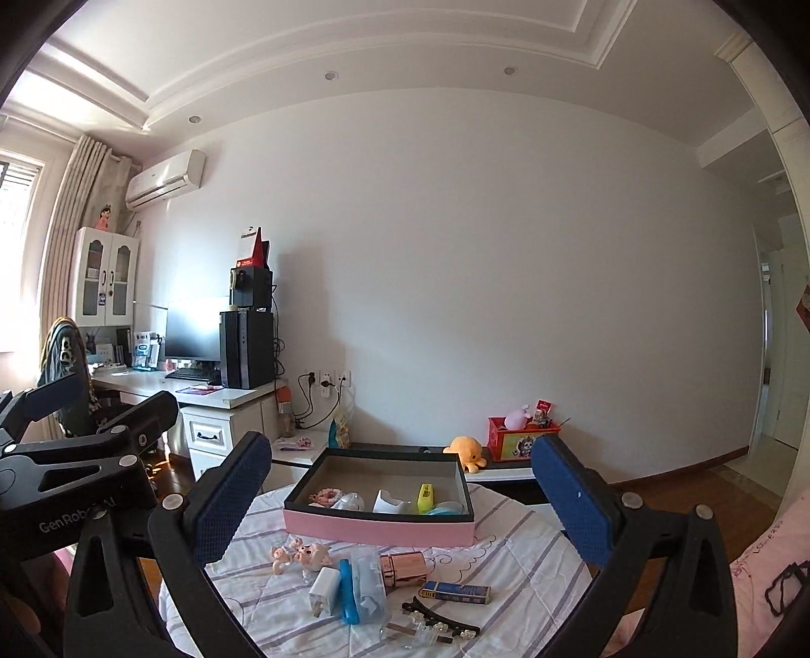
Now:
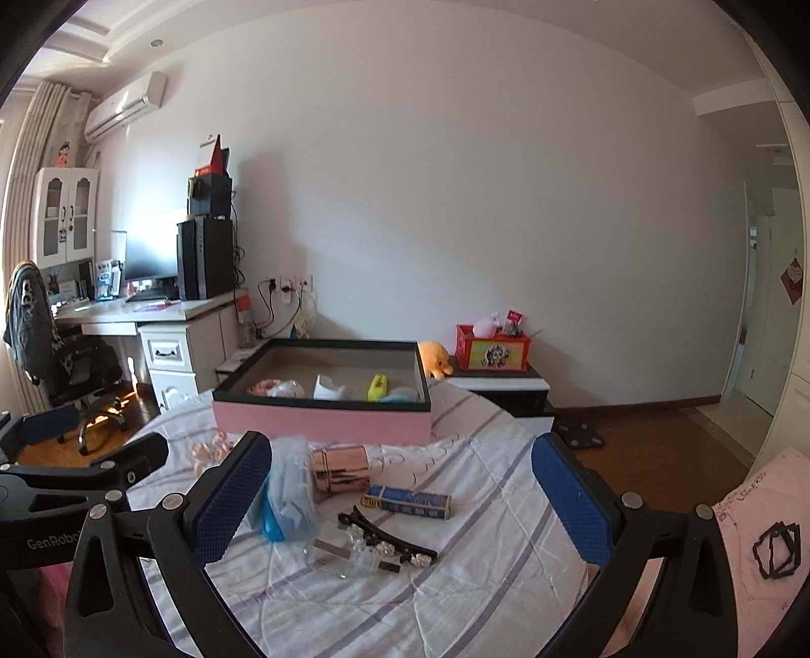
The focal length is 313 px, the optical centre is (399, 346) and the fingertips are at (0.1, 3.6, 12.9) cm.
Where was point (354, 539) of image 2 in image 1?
[417, 621]
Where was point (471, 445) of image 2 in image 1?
[506, 545]
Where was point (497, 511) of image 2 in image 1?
[526, 597]
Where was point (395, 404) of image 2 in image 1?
[444, 516]
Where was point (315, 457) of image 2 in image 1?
[383, 561]
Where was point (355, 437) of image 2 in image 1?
[410, 541]
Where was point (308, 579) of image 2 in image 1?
[381, 651]
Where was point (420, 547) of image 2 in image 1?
[467, 625]
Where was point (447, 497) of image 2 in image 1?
[487, 588]
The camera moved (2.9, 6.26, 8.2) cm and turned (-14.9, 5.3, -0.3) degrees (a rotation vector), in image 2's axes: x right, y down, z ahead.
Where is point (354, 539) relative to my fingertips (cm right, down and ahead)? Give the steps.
Match in image 1: (417, 621)
Lens distortion: too large to triangulate
Depth by eye ~ 22.8 cm
Right of the camera ~ -3.8 cm
Down from the camera ~ 16.4 cm
From the fingertips = (right, down, depth) - fingertips = (-3.8, 16.4, 22.8) - (0.1, 3.6, 12.9) = (-3.9, 12.8, 9.9) cm
If I closed now, would that point be between the fingertips? no
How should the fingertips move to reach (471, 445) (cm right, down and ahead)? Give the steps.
Match in image 1: (506, 545)
Lens distortion: too large to triangulate
Depth by eye ~ 36.2 cm
Right of the camera ~ 8.8 cm
Down from the camera ~ 12.1 cm
From the fingertips = (right, down, depth) - fingertips = (8.8, 12.1, 36.2) - (0.1, 3.6, 12.9) = (8.7, 8.5, 23.3) cm
If I closed now, would that point be between the fingertips? no
